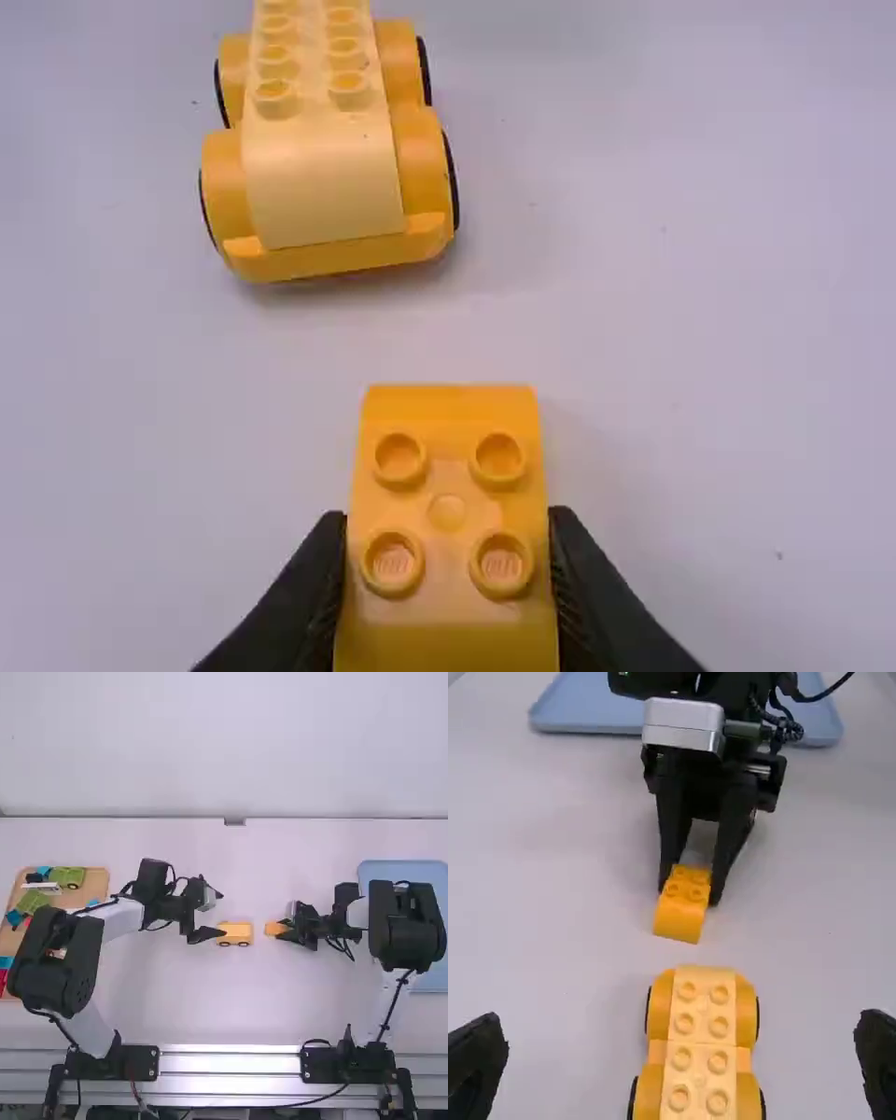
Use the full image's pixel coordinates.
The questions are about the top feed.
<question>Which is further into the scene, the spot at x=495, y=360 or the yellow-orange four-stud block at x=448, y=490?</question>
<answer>the spot at x=495, y=360</answer>
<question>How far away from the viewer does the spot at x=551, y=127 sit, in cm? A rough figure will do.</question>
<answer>roughly 18 cm</answer>
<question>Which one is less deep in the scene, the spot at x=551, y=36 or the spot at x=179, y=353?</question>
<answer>the spot at x=179, y=353</answer>
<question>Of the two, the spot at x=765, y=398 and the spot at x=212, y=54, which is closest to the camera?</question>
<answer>the spot at x=765, y=398</answer>
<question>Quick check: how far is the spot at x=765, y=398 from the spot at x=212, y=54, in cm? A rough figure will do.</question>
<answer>roughly 23 cm</answer>
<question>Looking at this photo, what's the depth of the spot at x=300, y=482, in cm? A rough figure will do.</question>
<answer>roughly 11 cm</answer>
